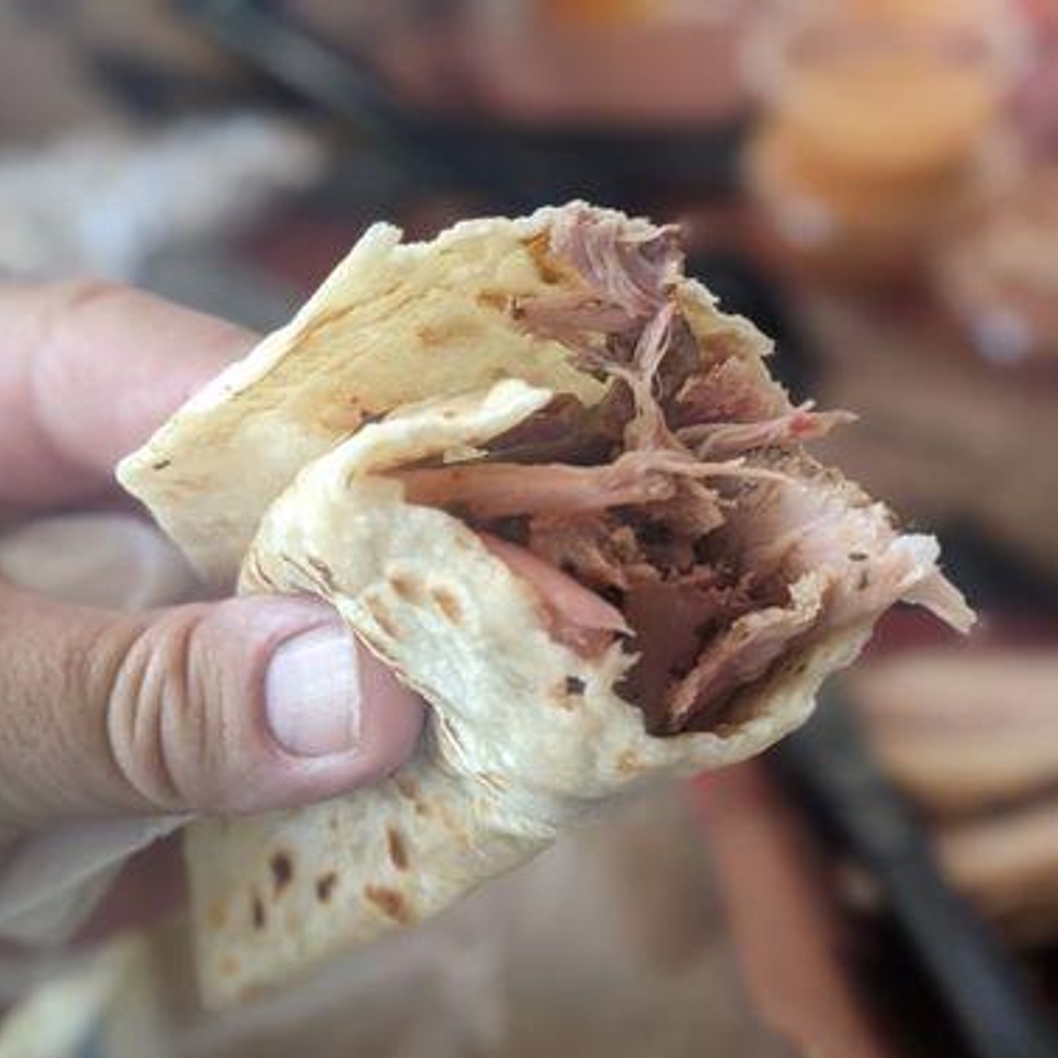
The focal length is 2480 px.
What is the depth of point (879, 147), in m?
0.613
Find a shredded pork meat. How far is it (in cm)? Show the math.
Location: (674, 492)
Endpoints: (534, 251), (792, 649)
Span in the image = √((792 - 534)² + (649 - 251)²) = 474 px
Real span ≈ 5.3 cm
Depth = focal length × real span / span in the image = 2480 × 5.3 / 474 = 27.7 cm
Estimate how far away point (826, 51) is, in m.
0.640
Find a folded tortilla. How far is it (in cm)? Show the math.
Location: (514, 557)
Endpoints: (203, 986), (717, 312)
Span in the image = √((717 - 203)² + (986 - 312)²) = 848 px
Real span ≈ 9.4 cm
Depth = focal length × real span / span in the image = 2480 × 9.4 / 848 = 27.5 cm
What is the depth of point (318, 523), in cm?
26.8
